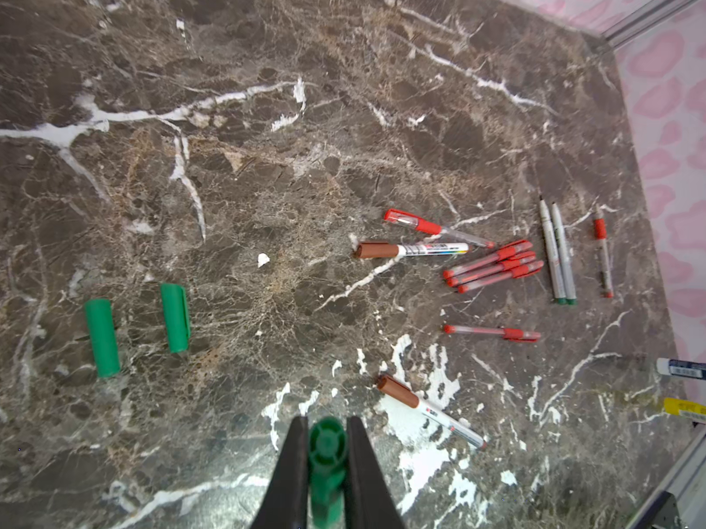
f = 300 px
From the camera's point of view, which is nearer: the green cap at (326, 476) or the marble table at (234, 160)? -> The green cap.
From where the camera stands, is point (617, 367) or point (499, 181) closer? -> Point (499, 181).
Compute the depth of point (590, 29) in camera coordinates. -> I'd say 22.8 inches.
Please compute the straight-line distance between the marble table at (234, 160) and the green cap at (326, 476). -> They're about 8.2 inches apart.
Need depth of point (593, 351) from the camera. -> That's 17.9 inches.
